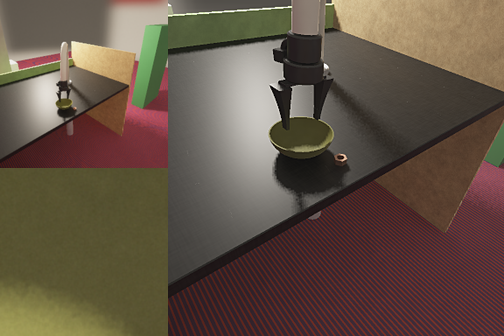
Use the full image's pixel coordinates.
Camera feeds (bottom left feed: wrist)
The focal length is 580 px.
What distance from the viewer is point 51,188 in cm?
17.6

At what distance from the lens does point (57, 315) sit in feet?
0.609

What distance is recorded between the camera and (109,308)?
0.609 ft

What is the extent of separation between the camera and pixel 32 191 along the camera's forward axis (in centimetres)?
17.6

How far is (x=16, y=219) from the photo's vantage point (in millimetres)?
180

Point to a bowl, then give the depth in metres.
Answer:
(72, 265), 0.183 metres
